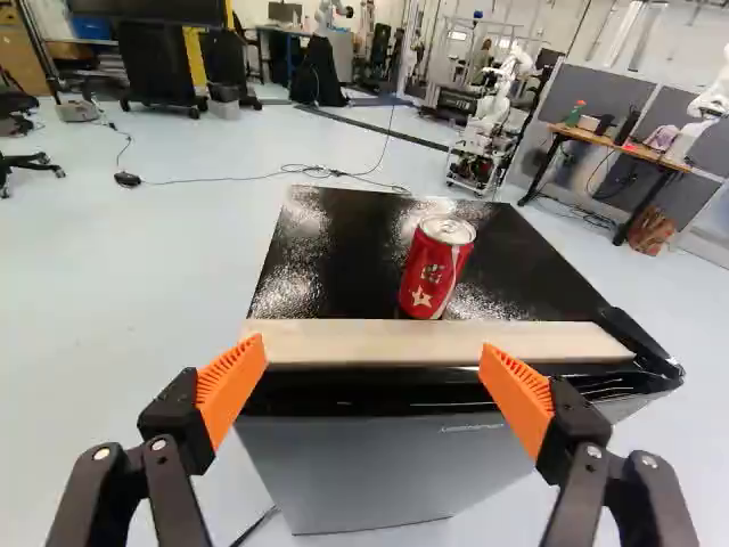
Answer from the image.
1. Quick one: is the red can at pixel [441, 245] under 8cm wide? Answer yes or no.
Yes
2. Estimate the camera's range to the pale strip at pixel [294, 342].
The camera is 27.7cm from the pale strip at pixel [294, 342].
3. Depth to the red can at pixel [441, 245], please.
Roughly 23.9cm.
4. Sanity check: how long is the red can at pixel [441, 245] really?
Roughly 11.4cm at its longest.
